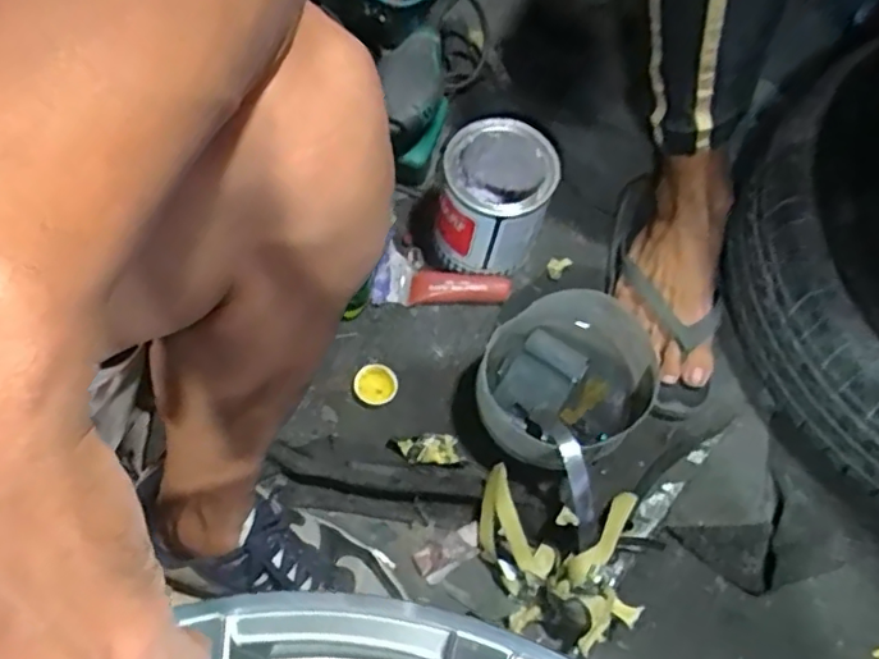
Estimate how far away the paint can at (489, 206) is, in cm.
70.6
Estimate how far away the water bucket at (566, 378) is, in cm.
65.3
